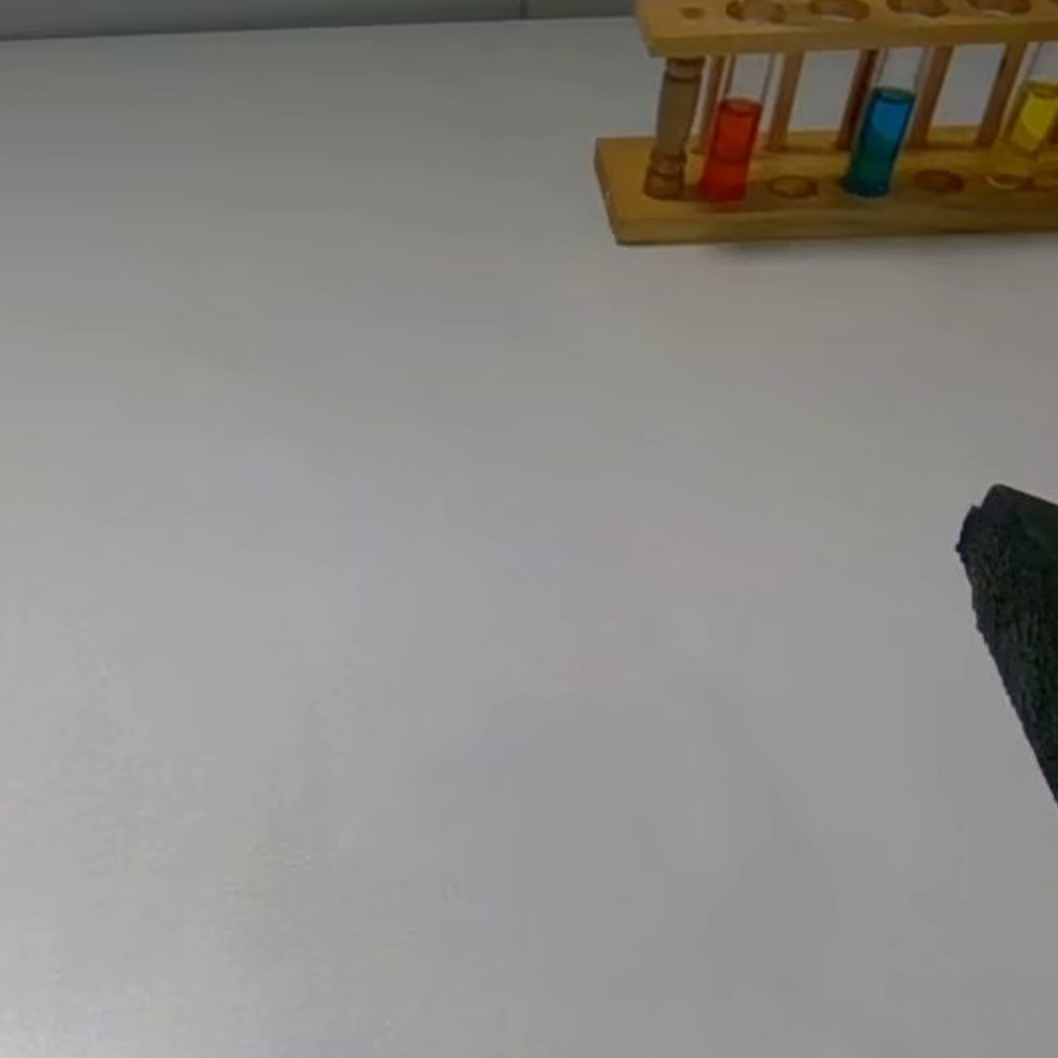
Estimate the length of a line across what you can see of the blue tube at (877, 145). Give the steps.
Physical size: about 4.2 cm
Edge pixels: (862, 195), (896, 88)
Size in the image = sqrt((896 - 862)^2 + (195 - 88)^2) = 112 px
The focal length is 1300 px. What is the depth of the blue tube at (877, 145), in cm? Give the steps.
Distance from the camera = focal length * physical size / size in the image = 1300 * 4.2 / 112 = 48.8 cm
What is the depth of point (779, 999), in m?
0.293
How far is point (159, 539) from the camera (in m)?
0.408
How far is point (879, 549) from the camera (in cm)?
39.1
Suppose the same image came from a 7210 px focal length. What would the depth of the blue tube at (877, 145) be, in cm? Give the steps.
Distance from the camera = focal length * physical size / size in the image = 7210 * 4.2 / 112 = 270.4 cm
